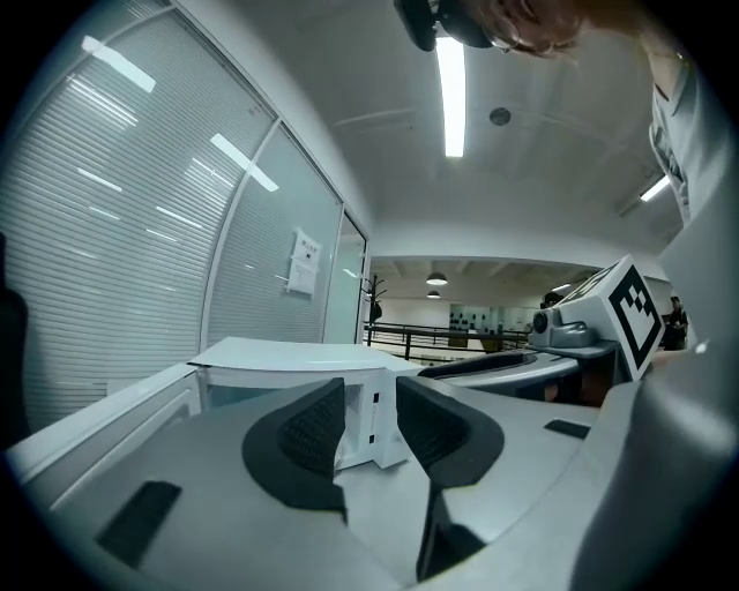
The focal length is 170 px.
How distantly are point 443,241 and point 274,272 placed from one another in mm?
2264

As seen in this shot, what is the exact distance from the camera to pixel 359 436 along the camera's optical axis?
11.92 inches

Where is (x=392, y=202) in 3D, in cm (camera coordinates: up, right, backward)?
(153.4, 34.9, -274.9)

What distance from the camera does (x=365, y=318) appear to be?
8.360 ft

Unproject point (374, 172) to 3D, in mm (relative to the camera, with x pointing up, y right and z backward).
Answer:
(1965, 54, -2512)

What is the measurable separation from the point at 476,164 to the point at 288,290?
2.96m

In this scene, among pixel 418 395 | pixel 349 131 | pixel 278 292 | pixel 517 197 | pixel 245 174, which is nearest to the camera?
pixel 418 395

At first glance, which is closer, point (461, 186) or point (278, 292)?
point (278, 292)

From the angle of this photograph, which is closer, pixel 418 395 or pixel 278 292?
pixel 418 395

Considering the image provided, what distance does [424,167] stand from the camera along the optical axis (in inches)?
88.90

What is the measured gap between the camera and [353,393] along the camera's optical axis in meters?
0.35

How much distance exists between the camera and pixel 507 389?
0.08 meters

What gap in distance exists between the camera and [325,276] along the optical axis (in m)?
1.57

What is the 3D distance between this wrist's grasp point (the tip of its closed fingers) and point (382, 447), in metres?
0.36

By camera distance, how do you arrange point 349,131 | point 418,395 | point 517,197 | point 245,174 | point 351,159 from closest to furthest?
point 418,395 → point 245,174 → point 349,131 → point 351,159 → point 517,197

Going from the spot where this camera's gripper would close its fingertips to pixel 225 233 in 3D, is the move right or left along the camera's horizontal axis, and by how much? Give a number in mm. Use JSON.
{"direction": "left", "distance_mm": 723}

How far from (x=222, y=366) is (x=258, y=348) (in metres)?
0.16

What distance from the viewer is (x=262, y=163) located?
2.673 ft

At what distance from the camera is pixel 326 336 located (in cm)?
164.6

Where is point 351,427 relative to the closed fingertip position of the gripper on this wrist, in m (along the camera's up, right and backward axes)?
(-0.250, -0.052, -0.224)

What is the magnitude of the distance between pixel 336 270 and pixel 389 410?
162.9 cm

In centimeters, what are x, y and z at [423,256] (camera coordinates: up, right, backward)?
(53.4, 76.2, -248.2)

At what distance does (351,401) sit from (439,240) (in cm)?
253.6

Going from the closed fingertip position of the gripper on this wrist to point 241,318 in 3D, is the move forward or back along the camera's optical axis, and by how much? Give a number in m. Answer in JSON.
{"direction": "forward", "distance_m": 0.705}

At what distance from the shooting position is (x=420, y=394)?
72 mm

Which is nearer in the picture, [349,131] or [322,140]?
[322,140]

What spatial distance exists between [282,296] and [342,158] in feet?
5.48
